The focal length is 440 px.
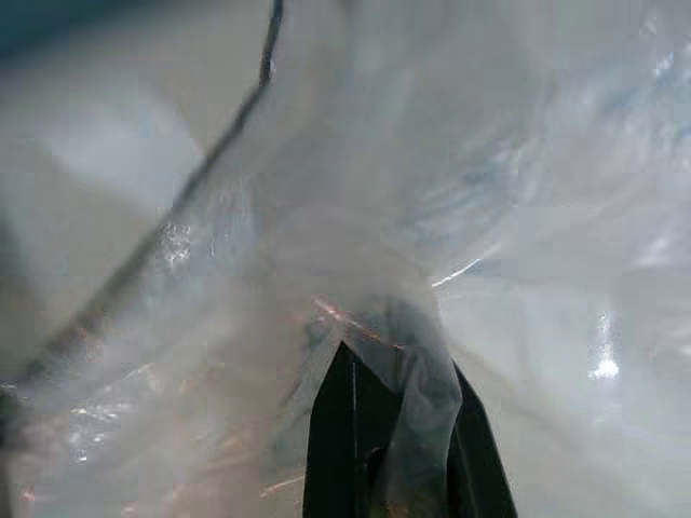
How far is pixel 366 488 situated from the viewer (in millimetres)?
64

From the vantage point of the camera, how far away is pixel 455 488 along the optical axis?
0.066 meters

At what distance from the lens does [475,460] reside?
0.217ft

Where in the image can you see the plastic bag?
[357, 270]

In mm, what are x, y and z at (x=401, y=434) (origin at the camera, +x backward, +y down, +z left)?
(-70, 29, -9)

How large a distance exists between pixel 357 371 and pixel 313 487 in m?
0.021

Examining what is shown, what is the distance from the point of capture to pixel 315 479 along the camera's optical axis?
67 mm

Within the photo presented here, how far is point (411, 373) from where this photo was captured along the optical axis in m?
0.077

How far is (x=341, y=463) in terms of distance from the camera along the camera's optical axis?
0.218 feet

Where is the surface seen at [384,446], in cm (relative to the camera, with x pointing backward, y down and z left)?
(-6.9, 3.1, -0.6)

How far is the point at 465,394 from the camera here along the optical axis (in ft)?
0.247

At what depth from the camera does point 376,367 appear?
84 mm
